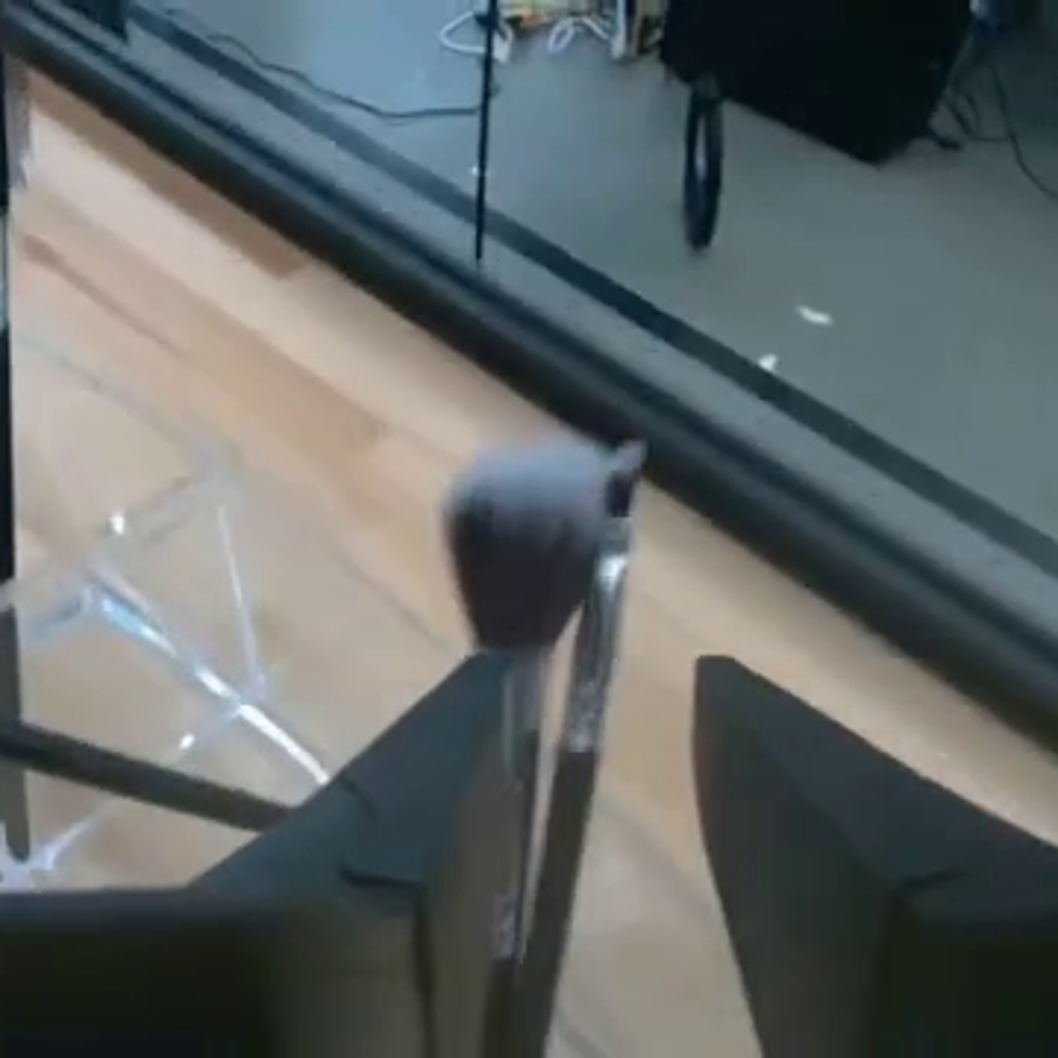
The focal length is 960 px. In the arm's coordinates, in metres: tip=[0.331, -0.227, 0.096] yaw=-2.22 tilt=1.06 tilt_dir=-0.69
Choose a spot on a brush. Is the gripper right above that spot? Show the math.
Brush: at (539, 630)
Where the gripper would land: (524, 977)
Error right in the image: about -0.008 m
Error up in the image: about 0.009 m
Image right, in the arm's axes = (cos(yaw), sin(yaw)) = (cos(-2.22), sin(-2.22)) = (-0.605, -0.797)
Image up, in the arm's axes = (-sin(yaw), cos(yaw)) = (0.797, -0.605)
Move = error right * image right + error up * image up = -0.008 * (-0.605, -0.797) + 0.009 * (0.797, -0.605) = (0.012, 0.001) m
New position = tip + move = (0.331, -0.227) + (0.012, 0.001) = (0.343, -0.226) m
Length of the move = sqrt(0.012^2 + 0.001^2) = 0.012 m
Lined up (within 0.02 m)? 0.012 < 0.02, so yes
